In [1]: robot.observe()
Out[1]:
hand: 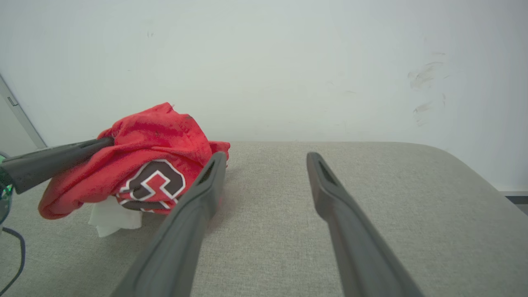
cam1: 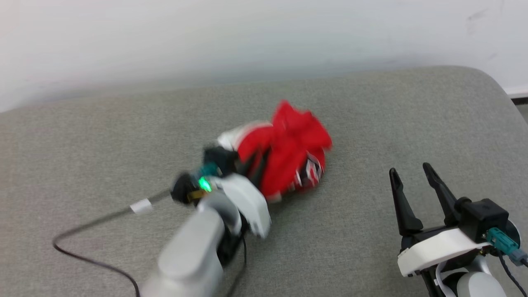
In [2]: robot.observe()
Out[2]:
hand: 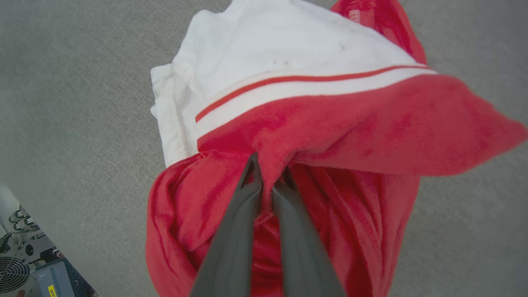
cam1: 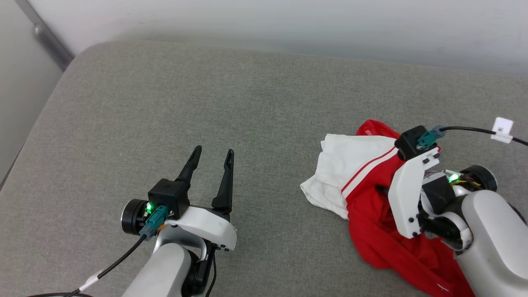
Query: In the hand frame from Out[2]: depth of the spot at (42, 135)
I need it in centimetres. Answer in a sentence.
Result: Looking through the camera, the spot at (42, 135) is about 17.9 centimeters away.
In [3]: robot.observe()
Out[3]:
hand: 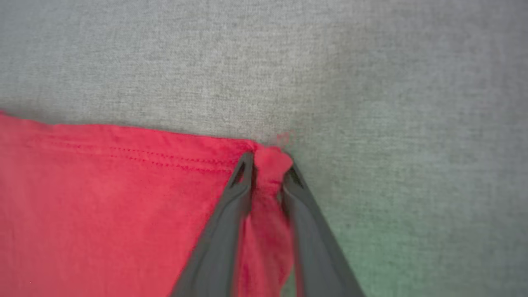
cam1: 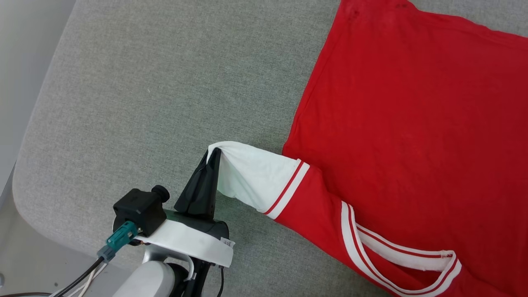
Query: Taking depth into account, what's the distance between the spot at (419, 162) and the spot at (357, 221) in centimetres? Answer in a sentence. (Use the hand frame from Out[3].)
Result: The vector from the spot at (419, 162) to the spot at (357, 221) has a length of 3.6 centimeters.
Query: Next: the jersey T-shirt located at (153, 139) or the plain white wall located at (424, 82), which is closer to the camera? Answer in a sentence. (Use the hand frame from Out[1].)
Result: Looking at the jersey T-shirt located at (153, 139) and the plain white wall located at (424, 82), the camera sits closer to the jersey T-shirt.
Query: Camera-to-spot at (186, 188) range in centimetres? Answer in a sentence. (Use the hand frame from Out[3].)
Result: Looking through the camera, the spot at (186, 188) is about 9.5 centimeters away.
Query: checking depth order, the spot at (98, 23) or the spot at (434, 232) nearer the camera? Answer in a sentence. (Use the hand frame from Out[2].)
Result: Comparing the spot at (98, 23) and the spot at (434, 232), the smaller distance from the camera belongs to the spot at (434, 232).
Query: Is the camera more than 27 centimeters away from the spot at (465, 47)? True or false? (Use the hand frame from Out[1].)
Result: True
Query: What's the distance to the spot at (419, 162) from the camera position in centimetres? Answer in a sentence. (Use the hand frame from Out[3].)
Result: The camera sees the spot at (419, 162) at a depth of 8.3 centimeters.
